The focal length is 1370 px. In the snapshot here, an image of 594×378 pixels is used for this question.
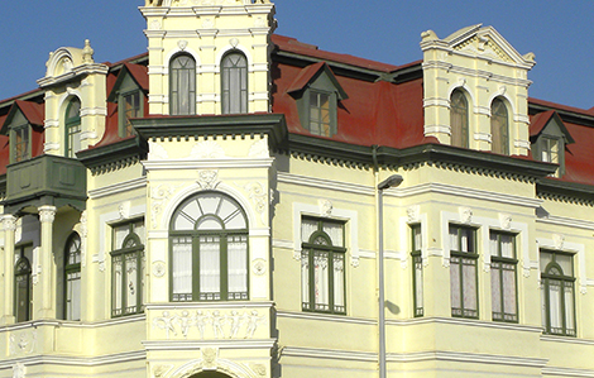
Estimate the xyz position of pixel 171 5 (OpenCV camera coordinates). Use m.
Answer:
(-3.06, -4.46, 33.49)

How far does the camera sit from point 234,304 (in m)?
31.3

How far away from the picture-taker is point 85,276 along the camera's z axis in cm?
3486

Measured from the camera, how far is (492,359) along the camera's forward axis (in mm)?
34670

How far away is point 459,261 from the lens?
35.0 m

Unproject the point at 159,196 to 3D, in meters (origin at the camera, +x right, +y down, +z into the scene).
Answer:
(-3.21, 0.18, 32.07)

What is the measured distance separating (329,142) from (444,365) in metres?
6.21

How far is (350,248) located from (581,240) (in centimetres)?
798

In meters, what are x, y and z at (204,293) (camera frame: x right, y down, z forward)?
(-2.16, 2.44, 31.82)

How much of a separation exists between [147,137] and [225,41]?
309 centimetres

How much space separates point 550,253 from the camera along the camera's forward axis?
1507 inches

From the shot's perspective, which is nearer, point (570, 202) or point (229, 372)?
point (229, 372)

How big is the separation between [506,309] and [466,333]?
1687mm

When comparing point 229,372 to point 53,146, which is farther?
point 53,146

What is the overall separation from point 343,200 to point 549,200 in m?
6.93

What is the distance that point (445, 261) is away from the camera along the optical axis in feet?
113

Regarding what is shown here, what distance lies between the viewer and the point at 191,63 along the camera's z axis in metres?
33.4

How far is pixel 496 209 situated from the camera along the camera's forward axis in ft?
117

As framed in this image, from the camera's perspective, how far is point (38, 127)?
3770cm

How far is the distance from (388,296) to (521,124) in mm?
6314
